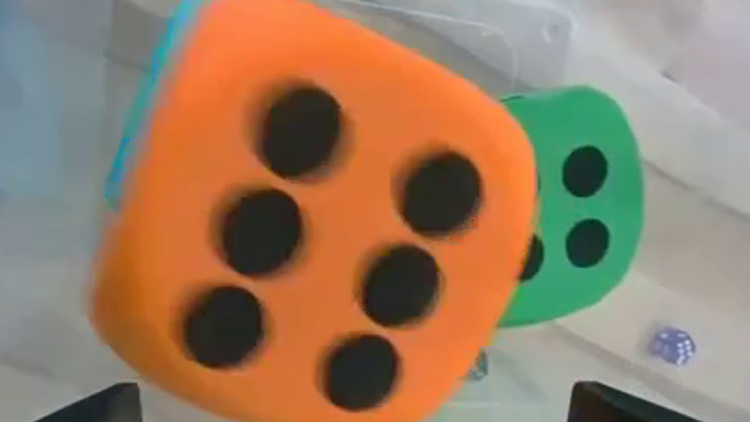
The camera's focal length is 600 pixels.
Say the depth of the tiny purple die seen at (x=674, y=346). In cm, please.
33.3cm or so.
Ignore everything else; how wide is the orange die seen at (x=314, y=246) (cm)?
My estimate is 7.8cm.
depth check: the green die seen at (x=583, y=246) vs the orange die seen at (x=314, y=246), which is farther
Probably the green die.
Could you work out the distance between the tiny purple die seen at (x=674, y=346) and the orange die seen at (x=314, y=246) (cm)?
It comes to 30.3cm.
